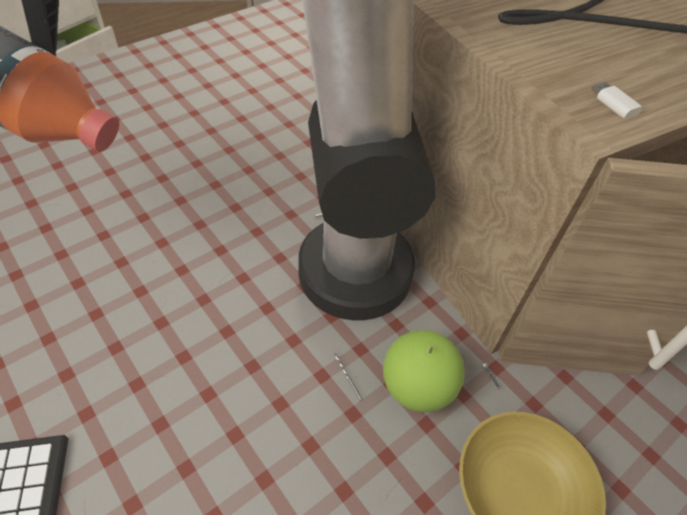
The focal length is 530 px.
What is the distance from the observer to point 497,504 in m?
0.50

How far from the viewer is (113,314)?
0.61 m

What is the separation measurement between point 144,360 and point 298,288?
0.19 meters

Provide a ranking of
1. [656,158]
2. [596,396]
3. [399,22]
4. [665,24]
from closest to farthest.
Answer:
1. [399,22]
2. [665,24]
3. [596,396]
4. [656,158]

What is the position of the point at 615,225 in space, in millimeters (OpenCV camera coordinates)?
(209, -25, 412)

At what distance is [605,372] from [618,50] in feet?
1.11

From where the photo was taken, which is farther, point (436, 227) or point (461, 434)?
point (436, 227)

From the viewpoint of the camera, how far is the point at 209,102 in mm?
861

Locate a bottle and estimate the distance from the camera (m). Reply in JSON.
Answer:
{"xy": [47, 98], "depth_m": 0.385}

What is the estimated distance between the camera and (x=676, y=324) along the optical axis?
50.8cm

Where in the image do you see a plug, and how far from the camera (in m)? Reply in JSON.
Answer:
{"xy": [617, 100], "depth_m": 0.407}

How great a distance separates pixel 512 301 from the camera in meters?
0.53

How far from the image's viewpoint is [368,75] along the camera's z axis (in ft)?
1.30

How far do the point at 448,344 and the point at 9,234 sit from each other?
554mm

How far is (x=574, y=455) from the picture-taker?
510 mm

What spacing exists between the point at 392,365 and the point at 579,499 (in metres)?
0.21

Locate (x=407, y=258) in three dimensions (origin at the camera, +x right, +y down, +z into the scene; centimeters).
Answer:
(7.6, 0.2, 63.5)

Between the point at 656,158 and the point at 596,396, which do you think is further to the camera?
the point at 656,158

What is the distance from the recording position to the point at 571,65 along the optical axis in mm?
451
